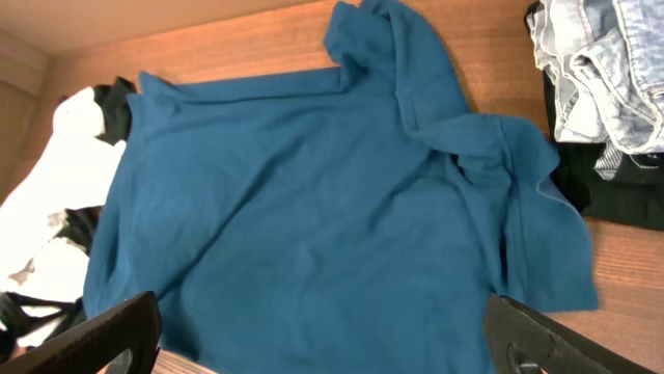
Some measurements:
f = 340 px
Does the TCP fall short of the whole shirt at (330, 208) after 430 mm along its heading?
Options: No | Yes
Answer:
No
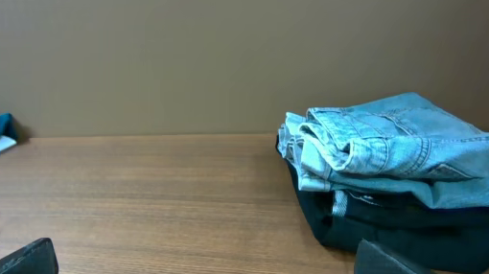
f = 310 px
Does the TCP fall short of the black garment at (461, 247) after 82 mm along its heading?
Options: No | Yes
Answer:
Yes
